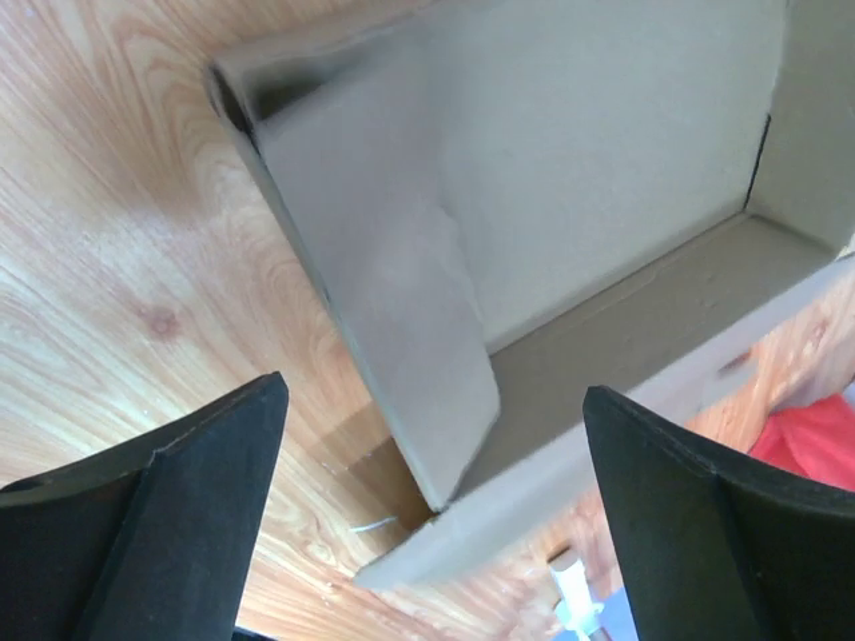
Horizontally, the box at (x=536, y=200) is offset from the gripper to the right.
The forward offset of the box at (x=536, y=200) from the gripper's fingertips along the approach axis is 0.116 m.
